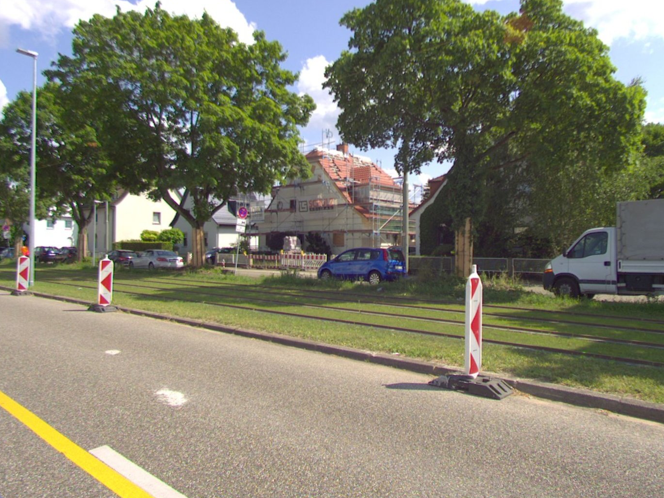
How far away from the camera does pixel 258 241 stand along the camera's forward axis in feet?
178

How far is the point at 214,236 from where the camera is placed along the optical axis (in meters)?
50.7

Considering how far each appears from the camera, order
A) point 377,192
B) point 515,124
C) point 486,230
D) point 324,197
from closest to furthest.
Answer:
1. point 515,124
2. point 486,230
3. point 377,192
4. point 324,197

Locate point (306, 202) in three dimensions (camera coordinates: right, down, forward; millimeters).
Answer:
(-2050, -3751, 39850)

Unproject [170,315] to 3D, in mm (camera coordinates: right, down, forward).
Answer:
(-3433, 1368, 10541)

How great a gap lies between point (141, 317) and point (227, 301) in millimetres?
3402

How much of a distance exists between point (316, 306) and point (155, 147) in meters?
16.7

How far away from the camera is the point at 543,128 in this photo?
15.3 metres

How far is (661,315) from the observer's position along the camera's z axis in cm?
1055

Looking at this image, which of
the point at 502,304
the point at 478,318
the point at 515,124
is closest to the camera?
the point at 478,318

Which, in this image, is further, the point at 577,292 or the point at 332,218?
the point at 332,218

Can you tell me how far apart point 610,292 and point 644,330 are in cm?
482

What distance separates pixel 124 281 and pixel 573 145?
1982 cm

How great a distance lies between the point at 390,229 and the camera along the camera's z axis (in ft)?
130

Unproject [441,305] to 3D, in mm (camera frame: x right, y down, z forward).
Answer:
(2953, 1479, 12993)

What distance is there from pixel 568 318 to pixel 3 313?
40.9ft

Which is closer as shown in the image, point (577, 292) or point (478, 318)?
point (478, 318)

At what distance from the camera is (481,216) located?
16417 mm

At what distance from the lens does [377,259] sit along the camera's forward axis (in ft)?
61.7

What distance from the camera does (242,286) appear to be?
63.9 ft

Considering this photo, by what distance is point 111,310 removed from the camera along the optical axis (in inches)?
454

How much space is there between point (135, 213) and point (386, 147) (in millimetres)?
51663

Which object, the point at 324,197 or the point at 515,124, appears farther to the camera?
the point at 324,197
